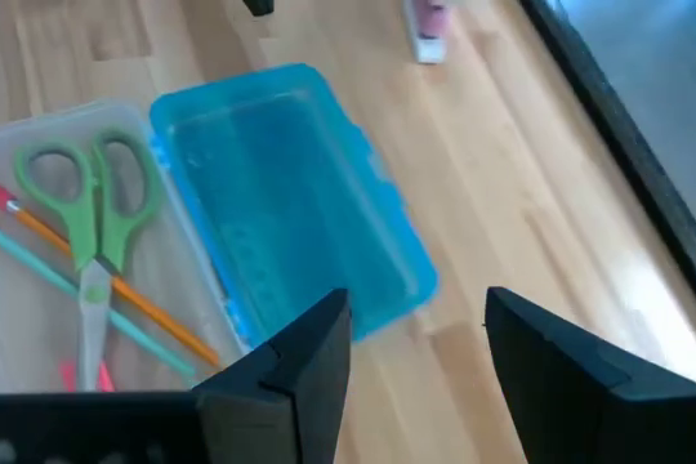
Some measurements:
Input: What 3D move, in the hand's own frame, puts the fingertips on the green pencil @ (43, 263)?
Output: left 230 mm, down 56 mm and forward 148 mm
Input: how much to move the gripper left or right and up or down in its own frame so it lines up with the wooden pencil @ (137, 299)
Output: left 169 mm and down 79 mm
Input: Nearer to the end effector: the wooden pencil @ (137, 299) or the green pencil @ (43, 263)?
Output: the wooden pencil
